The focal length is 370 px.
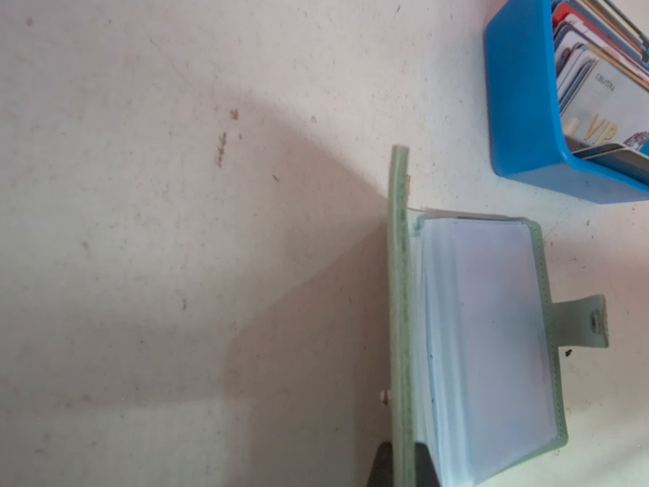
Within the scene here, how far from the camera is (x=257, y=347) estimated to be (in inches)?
4.42

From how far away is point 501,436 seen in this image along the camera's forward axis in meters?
0.134

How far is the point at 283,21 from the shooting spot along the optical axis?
0.429 ft

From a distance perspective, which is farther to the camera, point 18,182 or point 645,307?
point 645,307

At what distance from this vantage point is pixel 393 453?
0.276 ft

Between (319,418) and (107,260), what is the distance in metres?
0.071

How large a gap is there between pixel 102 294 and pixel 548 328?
16.9 cm

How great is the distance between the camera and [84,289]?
99 millimetres

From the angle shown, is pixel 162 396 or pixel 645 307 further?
pixel 645 307

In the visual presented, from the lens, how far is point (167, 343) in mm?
104

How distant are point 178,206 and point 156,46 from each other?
41mm

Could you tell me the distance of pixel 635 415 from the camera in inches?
8.04

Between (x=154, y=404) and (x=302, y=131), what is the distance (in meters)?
0.085

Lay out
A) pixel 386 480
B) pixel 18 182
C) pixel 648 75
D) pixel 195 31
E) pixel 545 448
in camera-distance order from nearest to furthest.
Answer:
pixel 386 480
pixel 18 182
pixel 195 31
pixel 545 448
pixel 648 75

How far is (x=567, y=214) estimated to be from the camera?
0.195 m

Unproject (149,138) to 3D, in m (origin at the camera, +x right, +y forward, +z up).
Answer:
(-0.044, 0.109, 0.025)

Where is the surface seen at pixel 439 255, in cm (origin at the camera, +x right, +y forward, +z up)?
(4.5, 13.5, -0.4)

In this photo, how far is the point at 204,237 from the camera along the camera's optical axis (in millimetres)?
111

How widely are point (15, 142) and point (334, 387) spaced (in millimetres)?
98

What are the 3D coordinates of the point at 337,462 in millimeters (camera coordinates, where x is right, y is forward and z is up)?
(5, 117, -66)

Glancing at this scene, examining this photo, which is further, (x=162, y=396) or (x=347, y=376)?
(x=347, y=376)

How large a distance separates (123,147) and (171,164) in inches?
0.42

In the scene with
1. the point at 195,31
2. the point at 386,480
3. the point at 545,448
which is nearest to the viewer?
the point at 386,480
